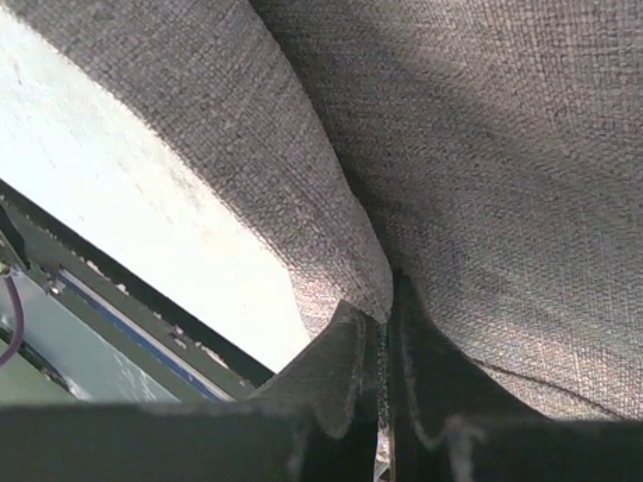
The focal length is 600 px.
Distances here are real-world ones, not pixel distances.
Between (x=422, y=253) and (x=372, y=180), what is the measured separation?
0.073ft

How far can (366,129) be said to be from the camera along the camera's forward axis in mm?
125

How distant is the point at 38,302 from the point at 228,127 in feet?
1.785

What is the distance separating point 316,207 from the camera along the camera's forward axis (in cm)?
12.3

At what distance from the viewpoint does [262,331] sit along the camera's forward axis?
263 millimetres

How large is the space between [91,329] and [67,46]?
1.388 feet

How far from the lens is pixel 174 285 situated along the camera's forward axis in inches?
11.92

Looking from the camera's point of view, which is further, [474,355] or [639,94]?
[474,355]

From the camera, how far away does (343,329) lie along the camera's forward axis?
0.105 meters

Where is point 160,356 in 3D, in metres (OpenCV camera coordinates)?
(-0.102, 0.074, 0.406)

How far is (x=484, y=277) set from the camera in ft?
0.437

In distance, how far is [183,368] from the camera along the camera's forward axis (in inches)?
15.45

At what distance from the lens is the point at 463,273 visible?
138mm

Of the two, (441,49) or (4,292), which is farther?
(4,292)

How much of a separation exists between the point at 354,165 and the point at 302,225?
22 millimetres

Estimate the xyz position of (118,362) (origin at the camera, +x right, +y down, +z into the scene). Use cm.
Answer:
(-16.4, 9.8, 51.7)

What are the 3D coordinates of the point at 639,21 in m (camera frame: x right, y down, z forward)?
(0.043, -0.030, 0.075)

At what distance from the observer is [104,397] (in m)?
0.748

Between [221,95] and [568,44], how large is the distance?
59 mm

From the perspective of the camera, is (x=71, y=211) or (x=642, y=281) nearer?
(x=642, y=281)

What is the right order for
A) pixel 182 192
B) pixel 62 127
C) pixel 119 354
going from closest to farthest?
pixel 182 192 < pixel 62 127 < pixel 119 354

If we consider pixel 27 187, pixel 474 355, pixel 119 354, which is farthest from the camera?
pixel 119 354
